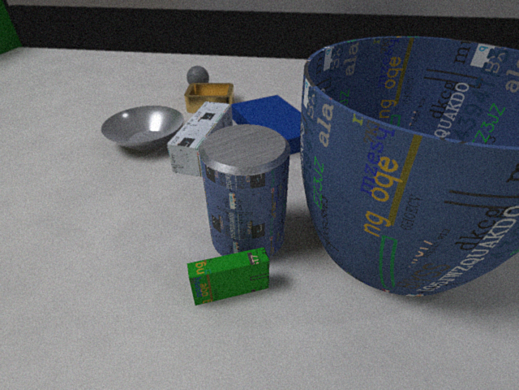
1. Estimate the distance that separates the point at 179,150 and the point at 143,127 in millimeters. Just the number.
144
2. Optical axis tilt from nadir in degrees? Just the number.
50
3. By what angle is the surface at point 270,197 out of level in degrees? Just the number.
90
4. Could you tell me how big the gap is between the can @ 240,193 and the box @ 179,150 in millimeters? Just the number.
82
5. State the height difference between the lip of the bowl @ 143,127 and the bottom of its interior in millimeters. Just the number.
28
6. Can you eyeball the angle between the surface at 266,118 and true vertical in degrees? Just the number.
90
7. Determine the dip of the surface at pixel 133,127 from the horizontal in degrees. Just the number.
40
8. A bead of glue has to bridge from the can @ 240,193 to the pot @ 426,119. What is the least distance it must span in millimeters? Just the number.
9
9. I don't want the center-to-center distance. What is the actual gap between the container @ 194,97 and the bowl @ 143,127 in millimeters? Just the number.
48
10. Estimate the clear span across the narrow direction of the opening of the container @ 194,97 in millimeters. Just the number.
48
